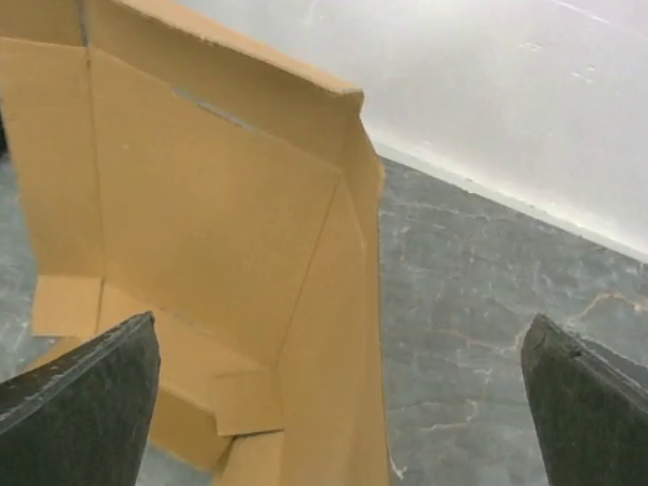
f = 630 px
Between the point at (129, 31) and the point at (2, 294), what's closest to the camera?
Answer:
point at (129, 31)
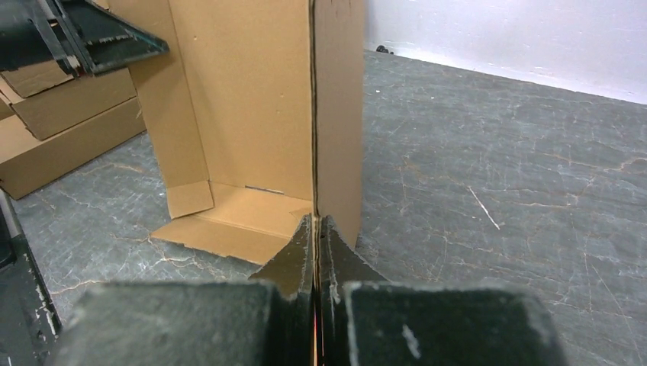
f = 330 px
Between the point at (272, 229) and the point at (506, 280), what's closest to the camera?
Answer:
point at (506, 280)
